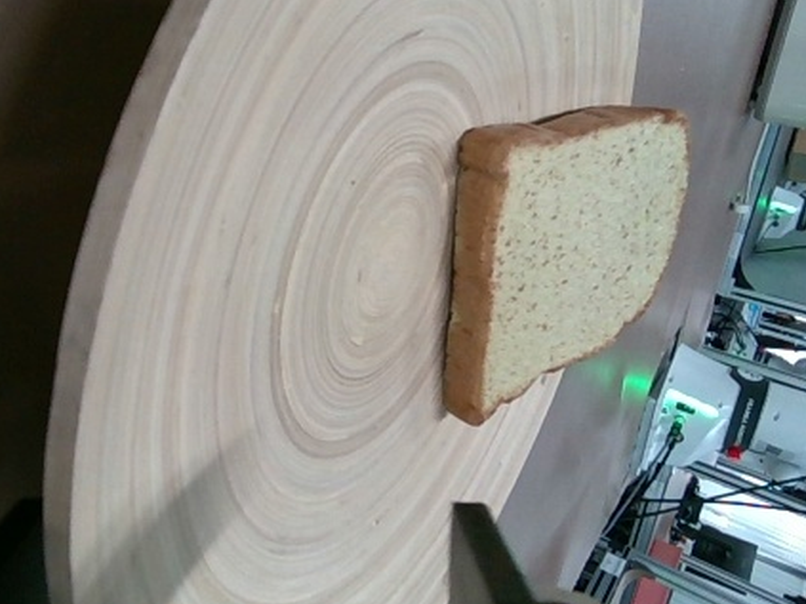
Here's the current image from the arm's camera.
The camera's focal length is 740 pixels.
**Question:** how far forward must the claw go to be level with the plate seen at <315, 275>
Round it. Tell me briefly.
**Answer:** Something like 4 cm.

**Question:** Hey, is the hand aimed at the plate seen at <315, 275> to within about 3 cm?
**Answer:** no

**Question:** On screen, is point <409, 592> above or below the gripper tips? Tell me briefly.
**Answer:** In the picture, point <409, 592> is below the gripper tips.

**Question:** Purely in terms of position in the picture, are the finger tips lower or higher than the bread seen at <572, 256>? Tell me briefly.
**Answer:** In the picture, the finger tips appear lower than the bread seen at <572, 256>.

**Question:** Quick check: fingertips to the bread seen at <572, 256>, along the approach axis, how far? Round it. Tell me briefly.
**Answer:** Around 13 cm forward.

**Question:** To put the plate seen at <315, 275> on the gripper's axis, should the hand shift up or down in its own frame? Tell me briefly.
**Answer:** The gripper should go up.

